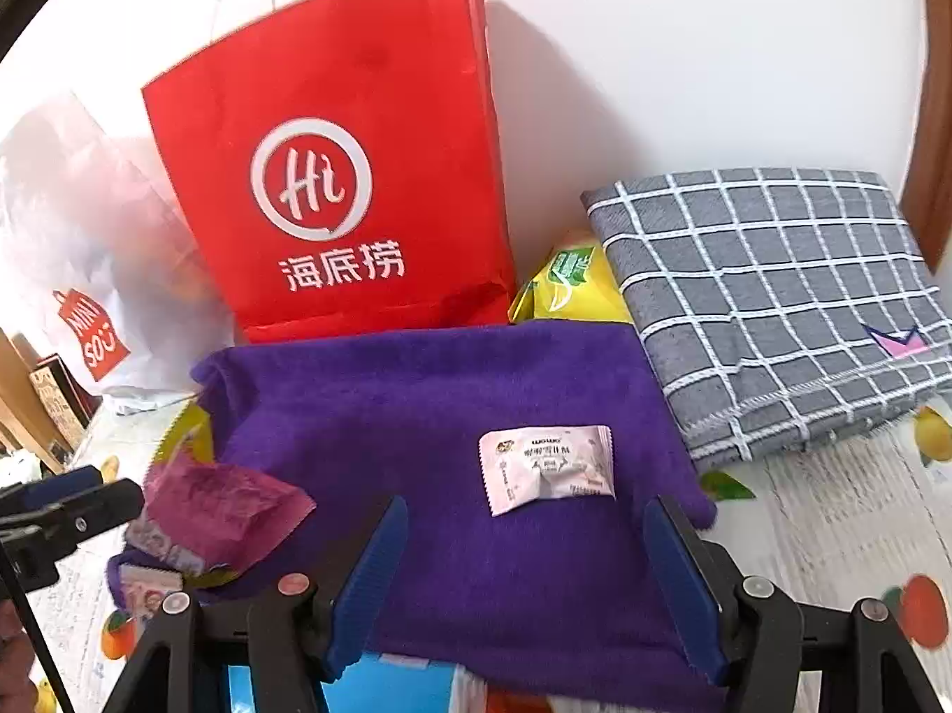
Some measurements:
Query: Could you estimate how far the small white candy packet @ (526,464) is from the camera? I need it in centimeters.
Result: 22.9 centimeters
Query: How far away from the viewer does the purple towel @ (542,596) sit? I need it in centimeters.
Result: 19.1 centimeters
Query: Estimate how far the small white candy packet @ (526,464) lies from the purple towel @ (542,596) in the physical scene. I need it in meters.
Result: 0.072 meters
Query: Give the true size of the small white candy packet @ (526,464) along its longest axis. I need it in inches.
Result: 2.8 inches
